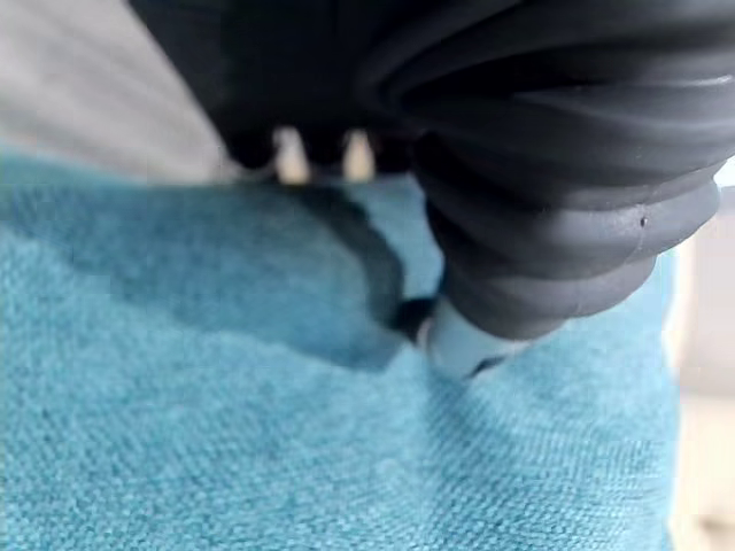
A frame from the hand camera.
Input: I'm trying to tell which is farther from the camera, the spot at pixel (310,122) or the spot at pixel (489,127).
Output: the spot at pixel (310,122)
Input: quick check: the spot at pixel (409,38) or the spot at pixel (353,30) closer to cam?
Output: the spot at pixel (409,38)
Input: Say the depth of the spot at pixel (554,201).
Output: 0.069 m
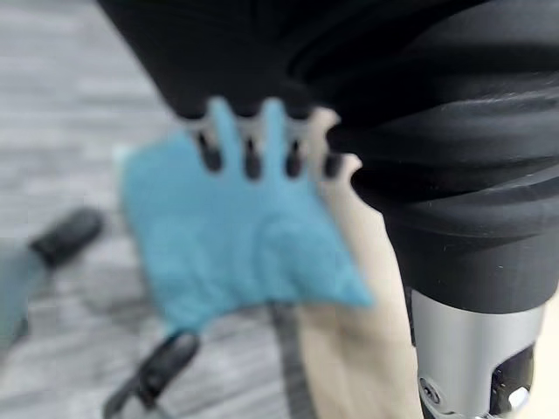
Input: I'm trying to tell which is farther from the camera, the spot at pixel (191,239) or the spot at pixel (484,401).
Output: the spot at pixel (191,239)
Input: quick check: the spot at pixel (56,262) or the spot at pixel (220,238) closer to cam?
Output: the spot at pixel (220,238)
Input: Say the depth of the spot at pixel (534,206).
Output: 0.064 m
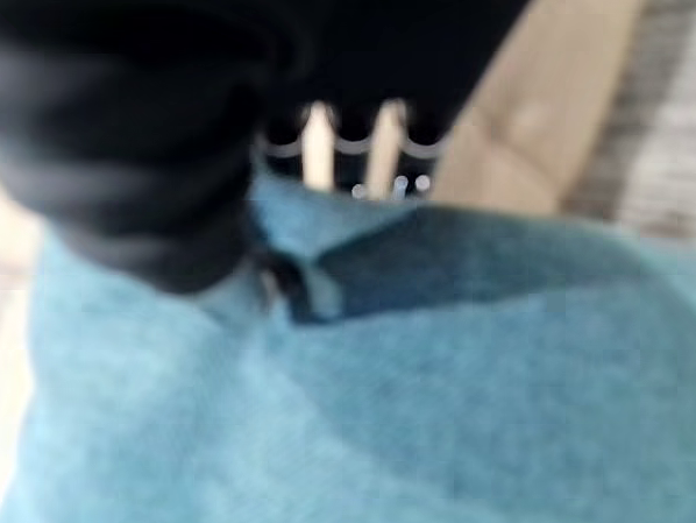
Input: quick check: the spot at pixel (693,233) or the spot at pixel (231,373) closer to cam?
Output: the spot at pixel (231,373)
Input: Say the depth of the spot at pixel (639,318).
Output: 0.117 m
